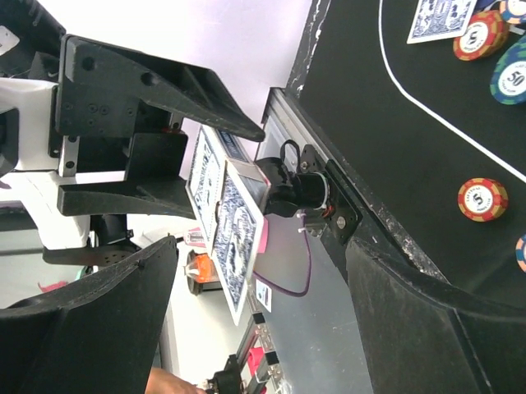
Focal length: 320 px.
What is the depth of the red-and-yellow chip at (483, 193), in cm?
29.0
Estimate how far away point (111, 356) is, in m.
0.08
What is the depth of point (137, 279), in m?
0.10
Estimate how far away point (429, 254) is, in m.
0.37
